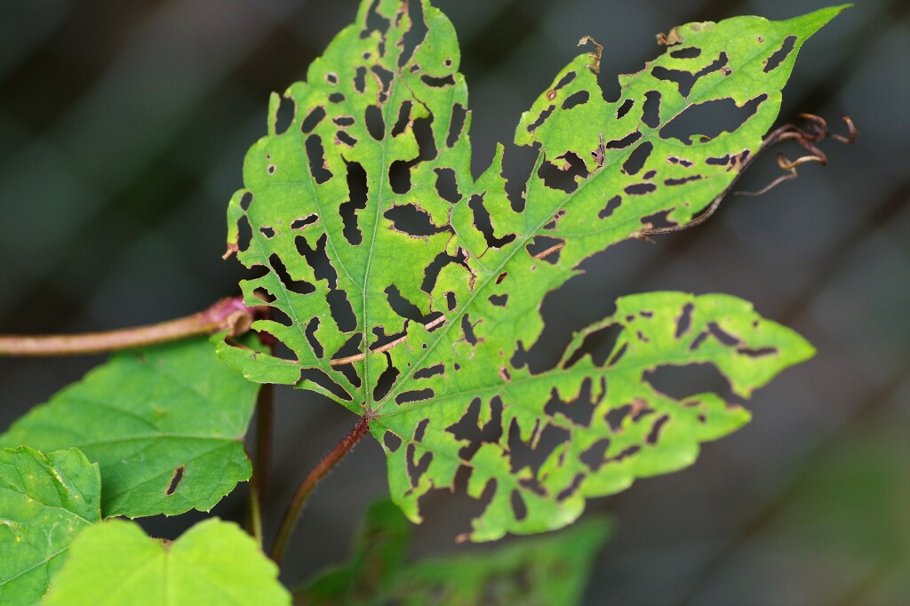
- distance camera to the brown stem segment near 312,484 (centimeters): 19.6
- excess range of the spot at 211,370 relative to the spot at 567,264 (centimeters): 2.9
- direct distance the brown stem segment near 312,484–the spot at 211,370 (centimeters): 3.6
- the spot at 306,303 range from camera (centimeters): 19.9
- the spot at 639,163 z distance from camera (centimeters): 19.3
